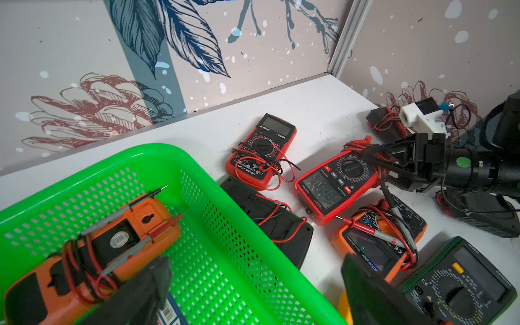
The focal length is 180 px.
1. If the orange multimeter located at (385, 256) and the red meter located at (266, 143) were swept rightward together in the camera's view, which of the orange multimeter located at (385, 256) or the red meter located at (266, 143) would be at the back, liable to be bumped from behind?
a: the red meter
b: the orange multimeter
a
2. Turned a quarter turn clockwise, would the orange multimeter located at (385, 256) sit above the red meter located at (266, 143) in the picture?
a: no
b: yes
a
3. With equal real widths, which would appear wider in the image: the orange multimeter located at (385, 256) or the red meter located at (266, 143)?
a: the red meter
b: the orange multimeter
b
